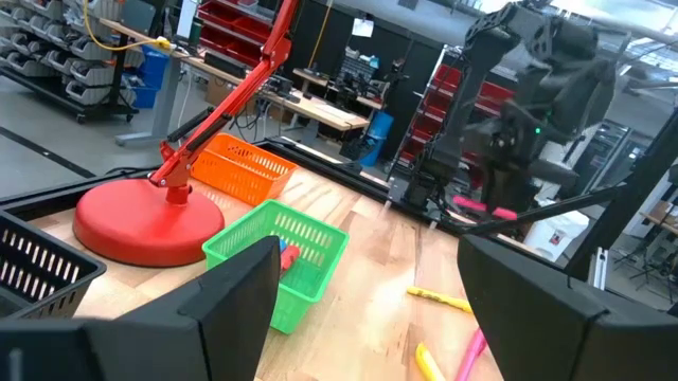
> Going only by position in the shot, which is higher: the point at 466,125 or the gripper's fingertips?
In the shot, the point at 466,125 appears higher than the gripper's fingertips.
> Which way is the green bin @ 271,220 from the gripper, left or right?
Left, I think.
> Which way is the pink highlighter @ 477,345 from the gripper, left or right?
Right, I think.
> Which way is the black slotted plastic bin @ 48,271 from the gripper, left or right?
Left, I think.
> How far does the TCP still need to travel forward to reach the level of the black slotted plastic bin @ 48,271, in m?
0.117 metres ahead.
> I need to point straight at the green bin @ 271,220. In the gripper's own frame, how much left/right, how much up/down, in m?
It's 0.100 metres left and 0.126 metres down in the gripper's frame.
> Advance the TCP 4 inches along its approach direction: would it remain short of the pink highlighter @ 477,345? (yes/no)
Yes
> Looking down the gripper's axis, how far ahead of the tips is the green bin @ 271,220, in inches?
Approximately 11.9 inches.
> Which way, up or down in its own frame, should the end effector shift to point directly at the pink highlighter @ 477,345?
It's down in the gripper's frame.
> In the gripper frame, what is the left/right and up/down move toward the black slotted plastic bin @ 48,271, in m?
It's 0.226 metres left and 0.083 metres down.
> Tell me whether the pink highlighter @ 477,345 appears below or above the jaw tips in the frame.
In the frame, the pink highlighter @ 477,345 is below the jaw tips.
